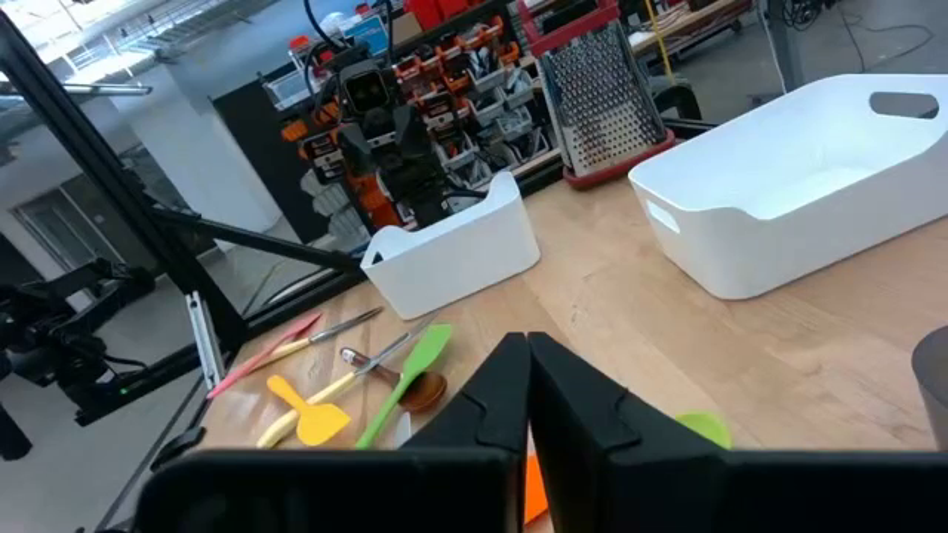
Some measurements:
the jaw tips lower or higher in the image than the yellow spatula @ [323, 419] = higher
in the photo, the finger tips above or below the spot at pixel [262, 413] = above
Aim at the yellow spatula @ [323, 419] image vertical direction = down
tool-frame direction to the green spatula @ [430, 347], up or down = down
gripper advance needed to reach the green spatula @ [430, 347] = 11.7 in
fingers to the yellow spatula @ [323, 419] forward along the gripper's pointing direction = 9.6 in
